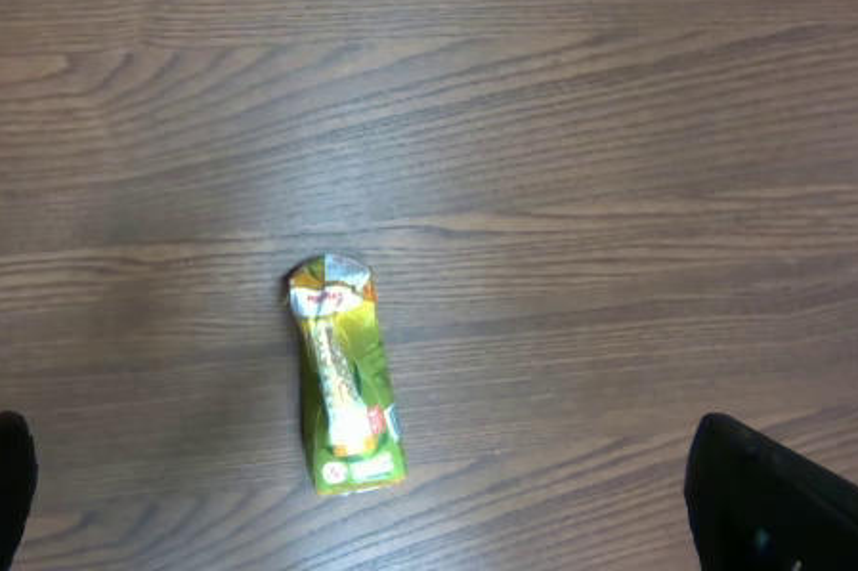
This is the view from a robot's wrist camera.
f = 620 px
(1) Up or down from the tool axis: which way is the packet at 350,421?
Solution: You'd move down.
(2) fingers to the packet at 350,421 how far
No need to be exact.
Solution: The packet at 350,421 is 27 cm away.
